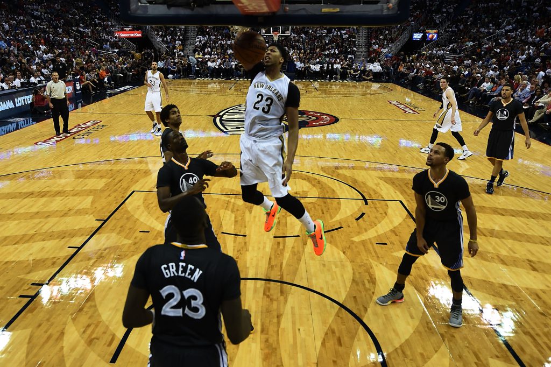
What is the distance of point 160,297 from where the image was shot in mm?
2020

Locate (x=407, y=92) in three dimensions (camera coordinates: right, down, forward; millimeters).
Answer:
(6084, -4176, 19656)

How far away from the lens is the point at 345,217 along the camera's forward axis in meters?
5.99

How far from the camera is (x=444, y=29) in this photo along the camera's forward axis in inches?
1187

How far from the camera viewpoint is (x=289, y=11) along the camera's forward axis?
10.2 ft

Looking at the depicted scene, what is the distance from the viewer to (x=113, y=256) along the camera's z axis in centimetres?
477

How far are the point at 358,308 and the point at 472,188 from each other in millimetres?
4298

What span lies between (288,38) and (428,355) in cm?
2711

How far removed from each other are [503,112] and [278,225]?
13.4ft

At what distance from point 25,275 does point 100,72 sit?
54.6 ft

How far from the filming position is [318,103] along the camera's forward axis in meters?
15.9

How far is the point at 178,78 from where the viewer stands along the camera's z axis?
2395cm

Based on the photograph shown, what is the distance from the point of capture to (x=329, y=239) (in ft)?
17.5

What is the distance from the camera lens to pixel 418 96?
18656mm

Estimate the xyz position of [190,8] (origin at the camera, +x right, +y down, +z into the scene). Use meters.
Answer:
(-0.64, -1.32, 3.22)

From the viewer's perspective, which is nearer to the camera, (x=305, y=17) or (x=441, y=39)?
(x=305, y=17)

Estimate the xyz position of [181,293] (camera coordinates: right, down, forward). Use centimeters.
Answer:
(-44, 51, 199)

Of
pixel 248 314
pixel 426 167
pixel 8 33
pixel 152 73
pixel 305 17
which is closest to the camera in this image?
pixel 248 314

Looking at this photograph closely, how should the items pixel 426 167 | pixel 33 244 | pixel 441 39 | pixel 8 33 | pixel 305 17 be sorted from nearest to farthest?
1. pixel 305 17
2. pixel 33 244
3. pixel 426 167
4. pixel 8 33
5. pixel 441 39

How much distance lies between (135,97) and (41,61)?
6.27 metres

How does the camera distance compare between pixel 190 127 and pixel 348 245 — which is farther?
pixel 190 127

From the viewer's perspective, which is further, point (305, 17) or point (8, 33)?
point (8, 33)

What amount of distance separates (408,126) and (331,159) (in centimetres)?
453
